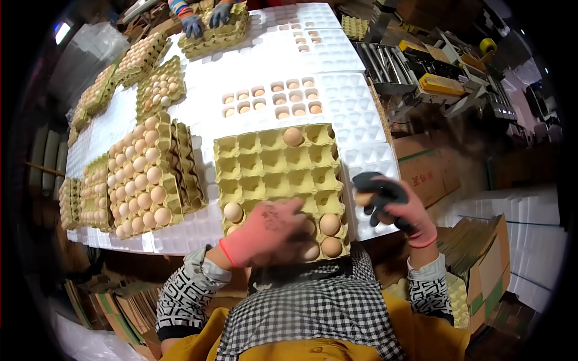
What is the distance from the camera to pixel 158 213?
0.331m

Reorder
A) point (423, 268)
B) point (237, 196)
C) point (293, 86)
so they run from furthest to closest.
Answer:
point (293, 86) > point (237, 196) > point (423, 268)

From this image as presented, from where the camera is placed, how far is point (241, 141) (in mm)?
397

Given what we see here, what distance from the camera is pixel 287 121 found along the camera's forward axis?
57.3cm

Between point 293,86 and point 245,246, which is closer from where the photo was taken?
point 245,246

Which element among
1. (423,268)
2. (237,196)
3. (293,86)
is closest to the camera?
(423,268)

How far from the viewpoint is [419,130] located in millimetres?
1388

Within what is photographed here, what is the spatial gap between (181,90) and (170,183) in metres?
0.468

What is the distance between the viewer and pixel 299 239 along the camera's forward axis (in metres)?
0.321

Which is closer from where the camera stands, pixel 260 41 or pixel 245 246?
pixel 245 246

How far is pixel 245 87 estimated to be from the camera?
0.582m

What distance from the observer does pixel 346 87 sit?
1.899 feet

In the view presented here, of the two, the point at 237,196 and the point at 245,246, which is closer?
the point at 245,246

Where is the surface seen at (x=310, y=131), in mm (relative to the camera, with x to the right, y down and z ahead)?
(43, -120, 398)

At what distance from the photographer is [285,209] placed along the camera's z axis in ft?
0.980

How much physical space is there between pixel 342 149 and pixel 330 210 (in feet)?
0.855

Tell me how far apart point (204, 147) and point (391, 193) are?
1.853 ft

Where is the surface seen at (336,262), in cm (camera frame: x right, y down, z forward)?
(11.0, 18.4, 40.8)

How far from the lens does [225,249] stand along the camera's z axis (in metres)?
0.265

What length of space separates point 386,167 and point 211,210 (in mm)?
596

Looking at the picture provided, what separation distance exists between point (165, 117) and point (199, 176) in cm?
23.1

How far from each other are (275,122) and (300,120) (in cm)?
8.4

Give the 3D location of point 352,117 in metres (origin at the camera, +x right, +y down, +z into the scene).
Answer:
(0.205, -0.227, 0.561)
